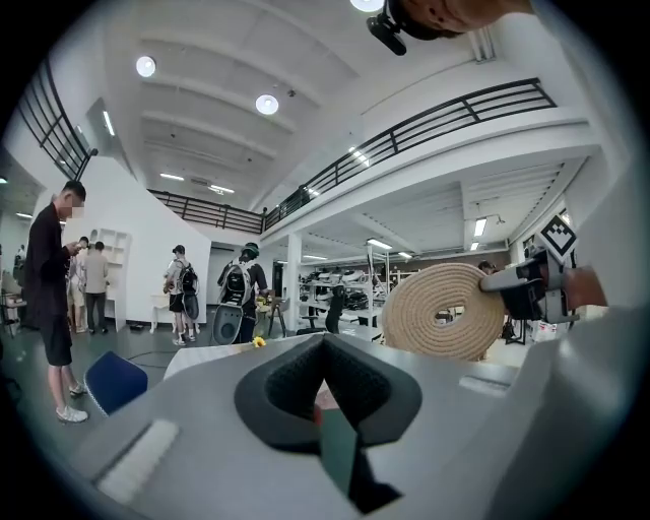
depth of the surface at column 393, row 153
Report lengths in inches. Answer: 78 in.
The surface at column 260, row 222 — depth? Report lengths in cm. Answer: The depth is 557 cm.
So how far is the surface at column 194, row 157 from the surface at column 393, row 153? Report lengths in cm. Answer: Roughly 719 cm.
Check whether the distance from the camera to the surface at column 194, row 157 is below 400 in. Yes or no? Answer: Yes.
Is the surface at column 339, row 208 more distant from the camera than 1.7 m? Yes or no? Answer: Yes.
